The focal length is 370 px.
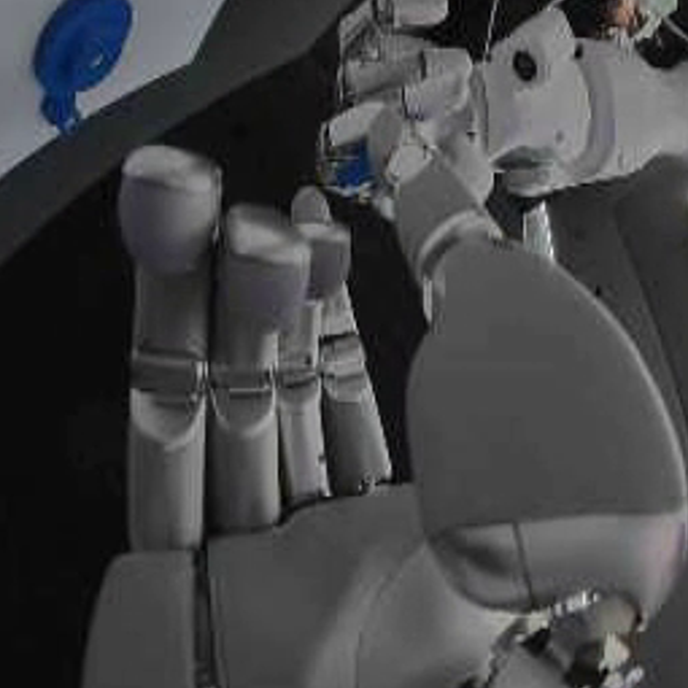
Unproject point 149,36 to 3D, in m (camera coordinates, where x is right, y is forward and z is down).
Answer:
(-0.146, 0.203, -0.168)

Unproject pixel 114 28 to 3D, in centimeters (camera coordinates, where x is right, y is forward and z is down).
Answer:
(-12.9, 14.4, -12.7)

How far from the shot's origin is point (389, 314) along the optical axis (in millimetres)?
1173

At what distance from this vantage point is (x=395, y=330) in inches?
46.00

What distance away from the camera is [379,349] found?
1.096 m

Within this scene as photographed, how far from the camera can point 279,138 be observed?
3.236 ft

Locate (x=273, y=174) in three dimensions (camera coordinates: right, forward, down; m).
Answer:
(-0.198, 0.945, -0.366)

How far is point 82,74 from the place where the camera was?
0.145m

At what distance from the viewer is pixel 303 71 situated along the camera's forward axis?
1.132m

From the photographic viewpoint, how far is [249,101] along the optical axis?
92.6 centimetres

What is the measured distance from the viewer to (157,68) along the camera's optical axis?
0.826 ft

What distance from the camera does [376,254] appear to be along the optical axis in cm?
118.0
